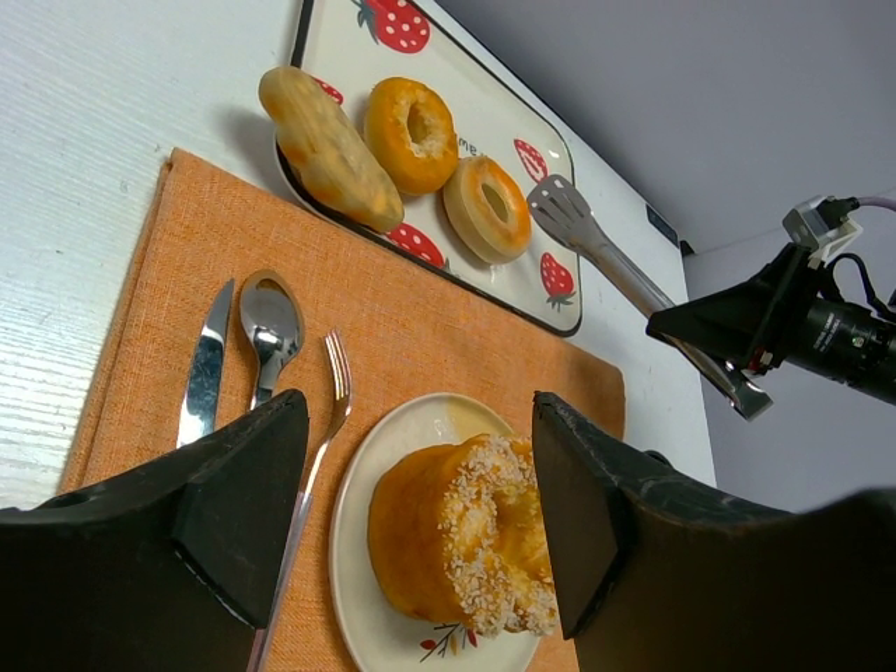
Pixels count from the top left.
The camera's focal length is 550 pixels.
[request] How big is the gap between the gripper tips and the knife? Give it in cm.
[reply] 18 cm.
[request] Distance the end effector must still advance to draw level with the strawberry tray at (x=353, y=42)? Give it in cm.
[reply] 39 cm.
[request] Is the plate at (x=387, y=640) less than 60 cm away from the gripper tips or not? (yes/no)
[reply] Yes.
[request] The strawberry tray - right of the hand or not? (yes/no)
[reply] No.
